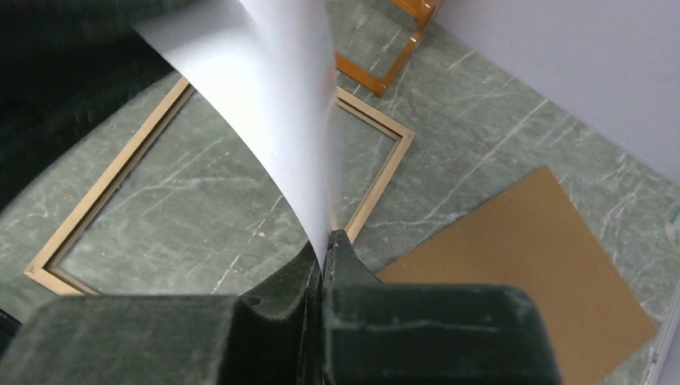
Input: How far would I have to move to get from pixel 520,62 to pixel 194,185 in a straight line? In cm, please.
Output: 54.6cm
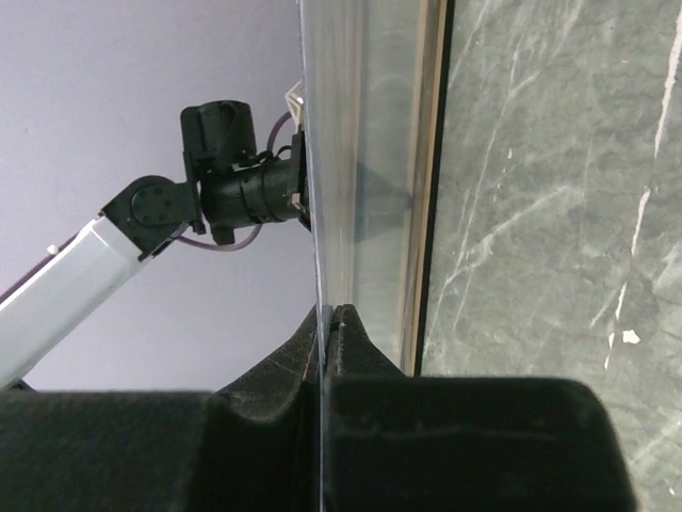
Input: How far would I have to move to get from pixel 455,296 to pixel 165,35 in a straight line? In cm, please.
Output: 49.6cm
